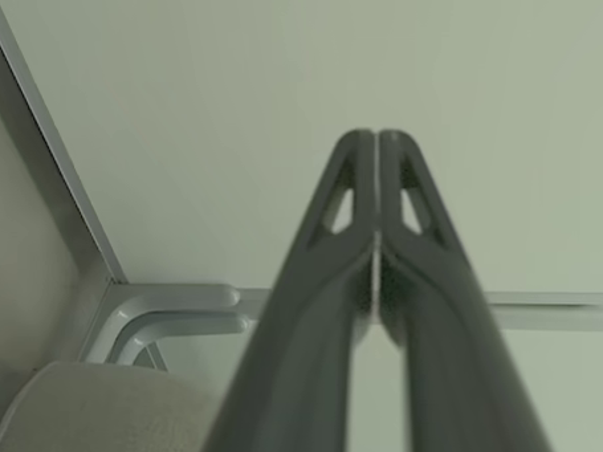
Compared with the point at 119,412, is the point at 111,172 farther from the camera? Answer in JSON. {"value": true}
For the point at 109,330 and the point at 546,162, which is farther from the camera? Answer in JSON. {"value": "point at 109,330"}
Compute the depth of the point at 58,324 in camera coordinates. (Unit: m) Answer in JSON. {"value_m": 0.948}
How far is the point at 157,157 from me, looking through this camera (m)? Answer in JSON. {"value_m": 0.765}
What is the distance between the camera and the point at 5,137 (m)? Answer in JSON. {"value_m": 0.804}
